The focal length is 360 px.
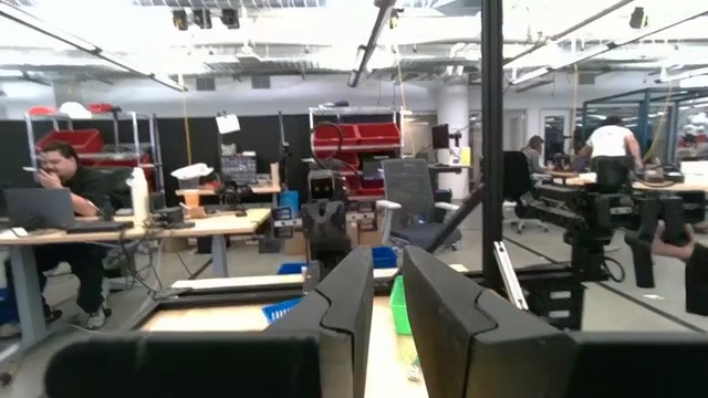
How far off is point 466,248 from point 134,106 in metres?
4.30

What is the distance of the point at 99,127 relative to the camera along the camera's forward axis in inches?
154.78

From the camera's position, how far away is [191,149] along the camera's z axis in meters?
4.20

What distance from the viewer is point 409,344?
0.58 m

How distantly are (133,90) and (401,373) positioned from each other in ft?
16.90

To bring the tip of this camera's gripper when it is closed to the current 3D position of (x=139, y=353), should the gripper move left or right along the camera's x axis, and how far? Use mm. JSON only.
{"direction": "left", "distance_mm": 32}

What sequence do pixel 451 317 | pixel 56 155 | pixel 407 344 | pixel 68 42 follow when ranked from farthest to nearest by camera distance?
pixel 68 42 > pixel 56 155 > pixel 407 344 > pixel 451 317

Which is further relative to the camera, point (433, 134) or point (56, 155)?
point (433, 134)

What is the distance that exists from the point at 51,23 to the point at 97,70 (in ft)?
2.66

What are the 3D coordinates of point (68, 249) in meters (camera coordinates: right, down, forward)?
(-2.016, 0.328, 2.474)

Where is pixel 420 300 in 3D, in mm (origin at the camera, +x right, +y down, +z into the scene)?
(15, 23, 86)

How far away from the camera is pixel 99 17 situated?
11.637ft

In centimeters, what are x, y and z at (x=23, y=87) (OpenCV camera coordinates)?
(-397.3, -136.6, 423.4)

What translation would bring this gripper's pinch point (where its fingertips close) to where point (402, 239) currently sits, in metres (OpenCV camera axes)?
(0.337, 0.265, 2.648)

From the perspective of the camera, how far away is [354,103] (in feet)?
15.36

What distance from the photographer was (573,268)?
826 mm

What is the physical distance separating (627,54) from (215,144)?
205.04 inches

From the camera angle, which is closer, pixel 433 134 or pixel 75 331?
pixel 75 331

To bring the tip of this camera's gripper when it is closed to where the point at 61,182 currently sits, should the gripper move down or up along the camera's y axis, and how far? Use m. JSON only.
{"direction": "up", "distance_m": 0.146}

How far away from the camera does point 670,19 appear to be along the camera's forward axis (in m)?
3.69

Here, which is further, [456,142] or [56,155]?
[456,142]

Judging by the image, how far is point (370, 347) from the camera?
573mm

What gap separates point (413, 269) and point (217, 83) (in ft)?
16.46

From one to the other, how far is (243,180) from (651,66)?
205.33 inches

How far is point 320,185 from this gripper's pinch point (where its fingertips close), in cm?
53.5

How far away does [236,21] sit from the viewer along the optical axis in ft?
11.84

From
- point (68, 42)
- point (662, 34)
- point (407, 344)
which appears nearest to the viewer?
point (407, 344)
